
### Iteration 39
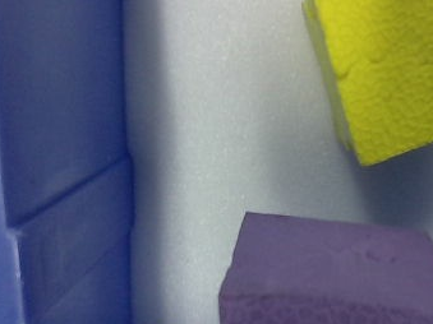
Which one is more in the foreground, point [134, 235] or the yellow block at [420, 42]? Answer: The yellow block at [420, 42].
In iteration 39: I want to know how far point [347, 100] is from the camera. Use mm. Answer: Approximately 188 mm.

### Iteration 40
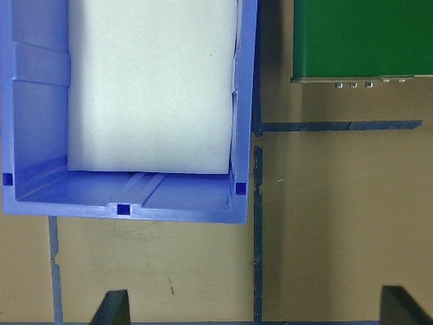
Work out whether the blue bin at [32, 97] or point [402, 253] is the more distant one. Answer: Point [402, 253].
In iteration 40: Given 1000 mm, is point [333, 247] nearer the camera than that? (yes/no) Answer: Yes.
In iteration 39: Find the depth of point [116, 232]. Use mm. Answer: Approximately 247 mm.
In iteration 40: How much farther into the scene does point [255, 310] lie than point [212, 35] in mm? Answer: Approximately 77 mm.
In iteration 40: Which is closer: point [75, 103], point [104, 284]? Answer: Point [75, 103].
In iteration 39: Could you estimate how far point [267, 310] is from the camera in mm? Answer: Approximately 132 mm.
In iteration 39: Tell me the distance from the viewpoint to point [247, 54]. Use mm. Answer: Approximately 249 mm.
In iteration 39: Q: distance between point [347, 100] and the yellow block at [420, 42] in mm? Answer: Approximately 29 mm.
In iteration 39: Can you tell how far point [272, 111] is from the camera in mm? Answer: Approximately 252 mm.
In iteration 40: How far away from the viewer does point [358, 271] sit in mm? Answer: Approximately 478 mm.
